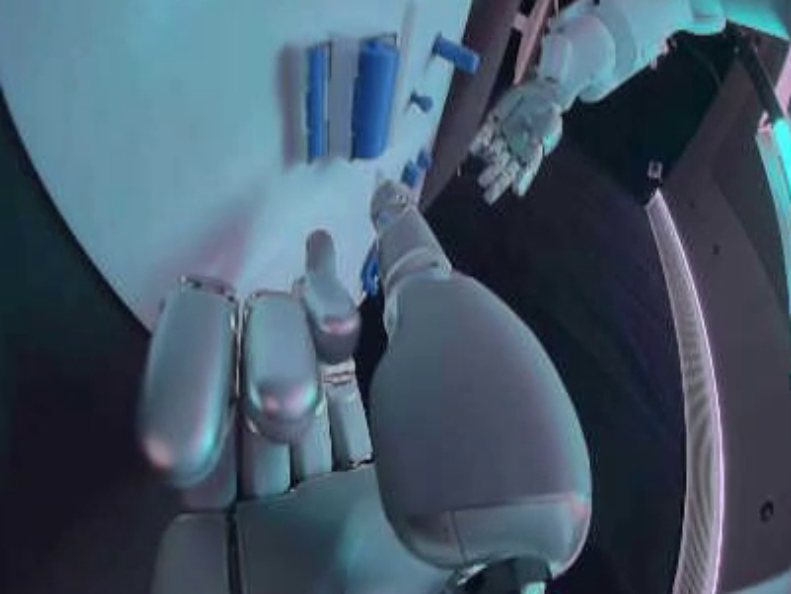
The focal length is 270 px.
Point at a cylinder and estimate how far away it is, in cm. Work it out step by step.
Position in the image: (377, 95)
Opposite edges: (365, 158), (381, 38)
Apparent size = √((381 - 365)² + (158 - 38)²) = 121 px
Actual size ≈ 6.4 cm
Distance = focal length · actual size / apparent size = 270 · 6.4 / 121 = 14.3 cm
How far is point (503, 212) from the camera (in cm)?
115.7
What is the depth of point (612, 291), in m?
1.194
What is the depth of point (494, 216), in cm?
112.2
